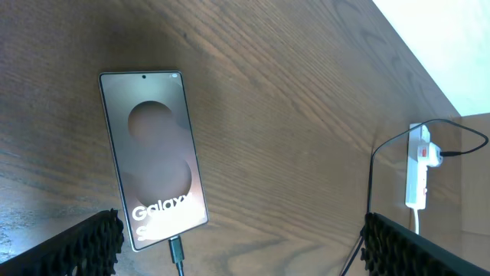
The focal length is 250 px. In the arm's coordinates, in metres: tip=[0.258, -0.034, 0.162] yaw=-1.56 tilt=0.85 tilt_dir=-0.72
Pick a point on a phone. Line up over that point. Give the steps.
Phone: at (143, 95)
Going straight down, the gripper lands at: (134, 194)
Error right in the image ~ 0.000 m
Error up in the image ~ 0.091 m
Image right, in the arm's axes = (cos(yaw), sin(yaw)) = (cos(-1.56), sin(-1.56)) = (0.011, -1.000)
Image up, in the arm's axes = (-sin(yaw), cos(yaw)) = (1.000, 0.011)
Move = error right * image right + error up * image up = 0.000 * (0.011, -1.000) + 0.091 * (1.000, 0.011) = (0.091, 0.001) m
Target = tip + move = (0.258, -0.034) + (0.091, 0.001) = (0.349, -0.033) m
Length of the move = sqrt(0.091**2 + 0.001**2) = 0.091 m
Lined up to begin with (within 0.02 m)? 0.091 >= 0.02, so no
